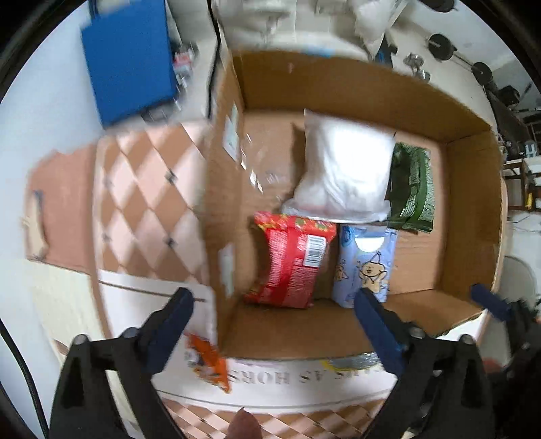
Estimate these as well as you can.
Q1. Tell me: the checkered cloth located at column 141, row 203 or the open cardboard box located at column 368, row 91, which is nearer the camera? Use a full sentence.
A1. Of the open cardboard box located at column 368, row 91 and the checkered cloth located at column 141, row 203, the one nearer the lens is the open cardboard box.

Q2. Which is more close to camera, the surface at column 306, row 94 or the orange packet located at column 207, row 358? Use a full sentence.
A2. Of the orange packet located at column 207, row 358 and the surface at column 306, row 94, the one nearer the lens is the surface at column 306, row 94.

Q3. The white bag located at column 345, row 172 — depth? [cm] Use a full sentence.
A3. The z-distance from the camera to the white bag located at column 345, row 172 is 18.8 cm.

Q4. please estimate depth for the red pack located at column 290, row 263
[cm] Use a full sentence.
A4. The red pack located at column 290, row 263 appears at a camera distance of 21.5 cm.

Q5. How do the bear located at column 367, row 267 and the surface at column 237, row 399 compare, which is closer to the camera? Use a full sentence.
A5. Depth-wise, of the bear located at column 367, row 267 and the surface at column 237, row 399, the nearer is the bear located at column 367, row 267.

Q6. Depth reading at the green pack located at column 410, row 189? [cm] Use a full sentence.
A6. The camera's distance to the green pack located at column 410, row 189 comes out to 20.8 cm.

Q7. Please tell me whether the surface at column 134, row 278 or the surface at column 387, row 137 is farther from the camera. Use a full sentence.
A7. In terms of distance to the camera, between the surface at column 134, row 278 and the surface at column 387, row 137 the larger belongs to the surface at column 134, row 278.

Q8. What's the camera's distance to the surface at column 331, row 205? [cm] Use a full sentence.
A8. By my estimate, the surface at column 331, row 205 is 21.2 cm from the camera.

